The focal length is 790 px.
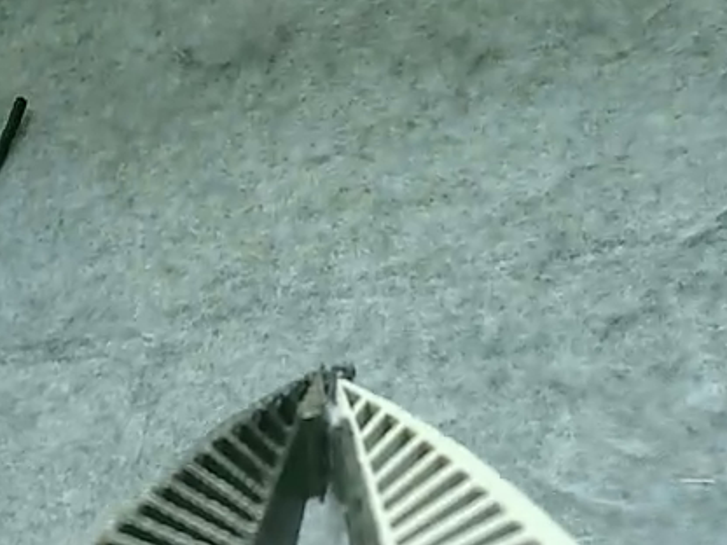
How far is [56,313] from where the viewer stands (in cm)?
27.6

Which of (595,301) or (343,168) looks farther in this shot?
(343,168)

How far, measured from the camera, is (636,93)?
264mm

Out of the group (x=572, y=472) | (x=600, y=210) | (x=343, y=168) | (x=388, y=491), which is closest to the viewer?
(x=388, y=491)

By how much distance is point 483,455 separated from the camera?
225mm

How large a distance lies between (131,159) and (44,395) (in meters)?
0.093

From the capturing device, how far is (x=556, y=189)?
0.838 ft

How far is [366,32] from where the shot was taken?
0.300 metres

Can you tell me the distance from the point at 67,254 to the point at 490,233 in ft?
0.498

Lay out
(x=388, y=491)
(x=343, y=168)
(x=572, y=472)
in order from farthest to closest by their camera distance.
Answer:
(x=343, y=168)
(x=572, y=472)
(x=388, y=491)

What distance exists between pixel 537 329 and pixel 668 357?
0.122 ft

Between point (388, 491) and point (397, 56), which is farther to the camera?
point (397, 56)

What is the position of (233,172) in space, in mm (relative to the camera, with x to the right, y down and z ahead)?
(-47, -37, 286)

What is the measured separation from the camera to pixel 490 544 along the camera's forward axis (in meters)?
0.082

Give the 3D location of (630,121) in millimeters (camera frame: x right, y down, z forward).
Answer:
(88, -50, 260)

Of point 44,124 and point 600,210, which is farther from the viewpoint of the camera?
point 44,124

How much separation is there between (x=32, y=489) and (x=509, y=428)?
5.92 inches

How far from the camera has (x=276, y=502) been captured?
3.97 inches

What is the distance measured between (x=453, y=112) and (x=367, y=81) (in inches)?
1.41

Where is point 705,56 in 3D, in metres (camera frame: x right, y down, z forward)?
(0.114, -0.072, 0.265)

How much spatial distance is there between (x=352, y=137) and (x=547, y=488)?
0.136 m

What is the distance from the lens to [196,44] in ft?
1.035

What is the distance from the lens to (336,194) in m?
0.272
